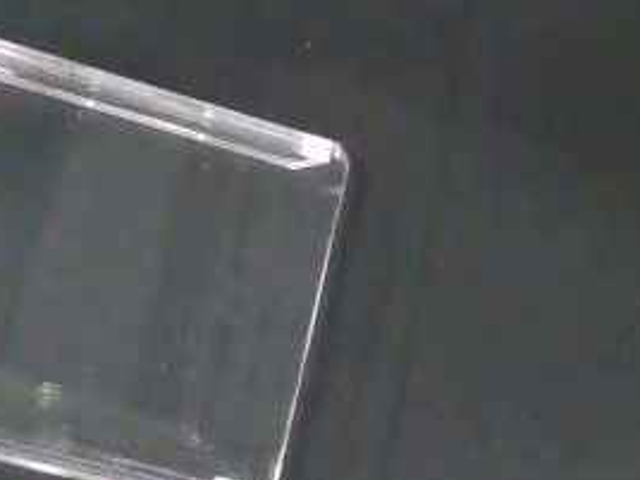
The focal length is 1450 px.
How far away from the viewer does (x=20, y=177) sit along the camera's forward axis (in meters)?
0.342

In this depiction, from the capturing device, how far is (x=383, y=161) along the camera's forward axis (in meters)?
0.370

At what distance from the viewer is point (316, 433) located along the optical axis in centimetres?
33.1

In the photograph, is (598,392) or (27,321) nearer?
(27,321)

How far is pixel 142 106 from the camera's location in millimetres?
359

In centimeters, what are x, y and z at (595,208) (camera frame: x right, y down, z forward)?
(7.2, -0.8, 37.9)

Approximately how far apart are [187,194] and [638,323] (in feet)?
0.386

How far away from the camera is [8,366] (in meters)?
0.320

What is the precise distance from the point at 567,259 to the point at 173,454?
0.375 feet

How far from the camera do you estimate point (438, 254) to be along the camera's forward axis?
36.1cm

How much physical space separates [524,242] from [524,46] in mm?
62

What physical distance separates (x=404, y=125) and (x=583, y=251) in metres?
0.057

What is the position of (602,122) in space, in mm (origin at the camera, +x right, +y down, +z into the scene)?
(77, -32, 393)

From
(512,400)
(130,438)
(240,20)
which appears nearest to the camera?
(130,438)

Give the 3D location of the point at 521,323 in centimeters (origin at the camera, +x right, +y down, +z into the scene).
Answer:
(5.0, 2.1, 35.7)

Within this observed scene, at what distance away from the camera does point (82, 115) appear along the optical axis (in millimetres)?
353

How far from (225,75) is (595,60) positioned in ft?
0.349

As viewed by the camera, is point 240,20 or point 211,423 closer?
point 211,423

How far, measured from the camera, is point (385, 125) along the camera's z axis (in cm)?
37.5

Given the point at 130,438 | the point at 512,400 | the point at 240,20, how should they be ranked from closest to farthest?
the point at 130,438, the point at 512,400, the point at 240,20

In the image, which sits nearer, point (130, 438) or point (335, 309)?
point (130, 438)

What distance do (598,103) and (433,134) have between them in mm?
52

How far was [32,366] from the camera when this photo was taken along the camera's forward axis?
321 mm
